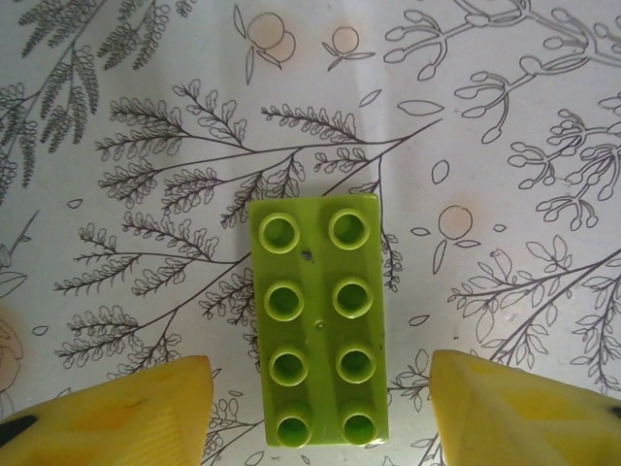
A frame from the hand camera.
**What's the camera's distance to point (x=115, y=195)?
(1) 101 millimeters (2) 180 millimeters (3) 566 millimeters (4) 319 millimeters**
(1)

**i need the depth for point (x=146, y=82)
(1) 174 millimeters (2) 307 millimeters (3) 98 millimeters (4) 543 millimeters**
(3)

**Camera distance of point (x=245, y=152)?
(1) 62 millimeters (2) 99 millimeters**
(2)

